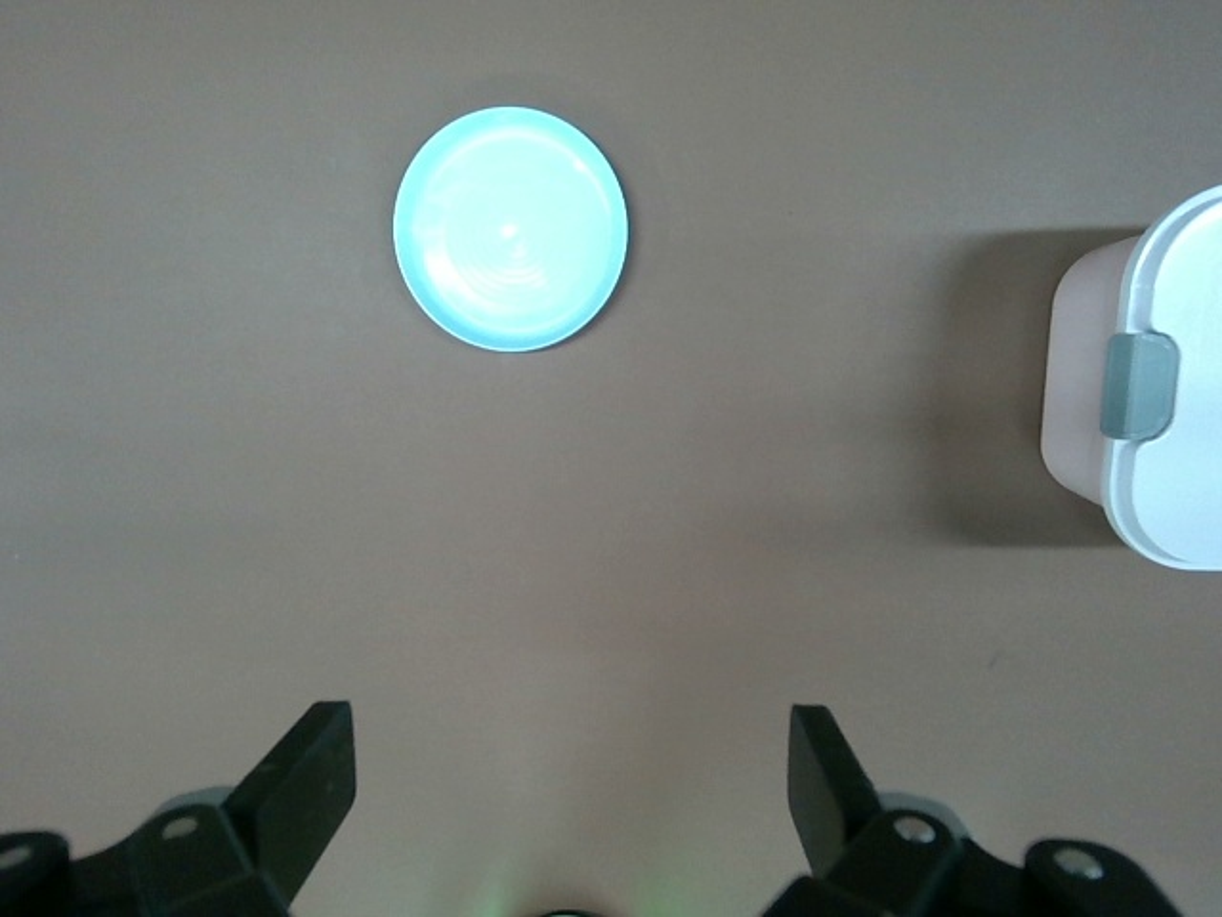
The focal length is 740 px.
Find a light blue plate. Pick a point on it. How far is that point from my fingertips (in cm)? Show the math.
Where the fingertips would meet: pixel (570, 746), depth ≈ 16.4 cm
Light blue plate: pixel (510, 214), depth ≈ 58.8 cm
Ahead = object depth - fingertip depth = 58.8 - 16.4 = 42.4 cm
Right of the fingertips ≈ -7.4 cm
Down from the fingertips ≈ -26.3 cm
Straight-line distance = √(ahead² + right² + down²) = √(42.4² + (-7.4)² + (-26.3)²) = 50.4 cm
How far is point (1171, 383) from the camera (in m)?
0.444
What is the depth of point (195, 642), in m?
0.675
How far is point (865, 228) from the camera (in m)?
0.583
